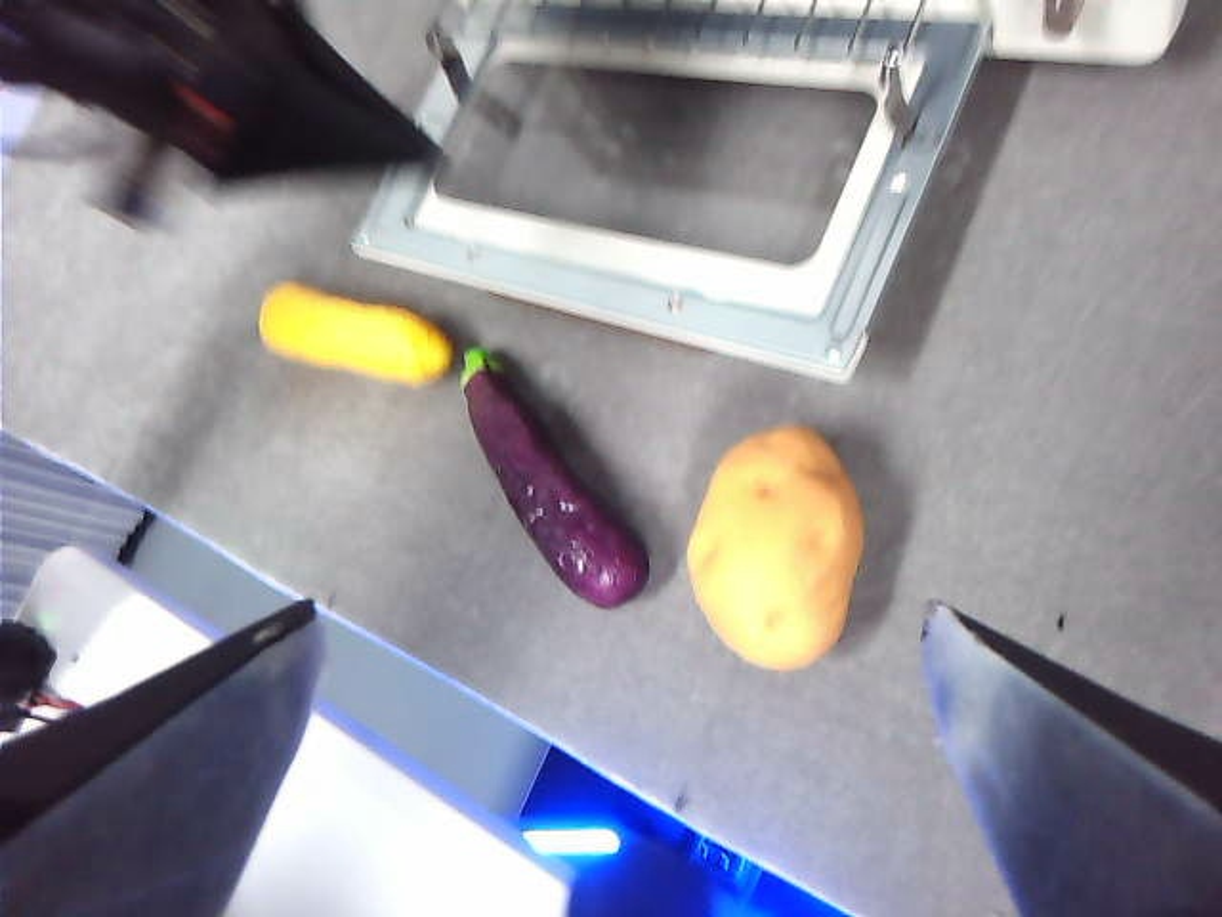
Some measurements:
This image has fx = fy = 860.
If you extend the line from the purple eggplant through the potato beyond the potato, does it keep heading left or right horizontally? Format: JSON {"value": "right"}
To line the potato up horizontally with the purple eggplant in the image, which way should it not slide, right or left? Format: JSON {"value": "right"}
